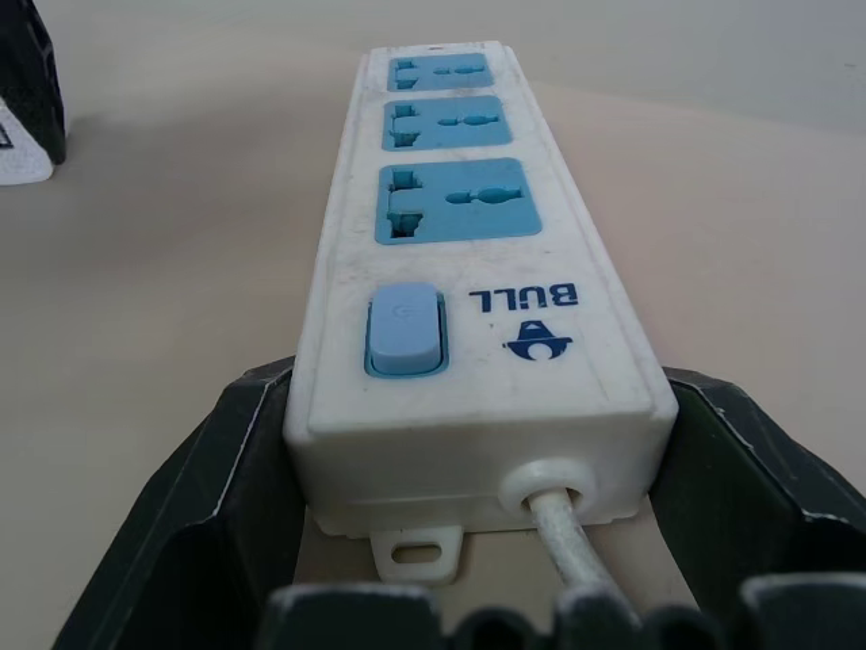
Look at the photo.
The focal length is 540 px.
the small blue switch how wide
Answer in a sentence. -> A gripper closing on the small blue switch needs an opening of about 1.0 cm.
Measure the width of the white charger at pixel (479,385) from the image. Answer in a sentence. -> For the white charger at pixel (479,385), the width is 5.6 cm.
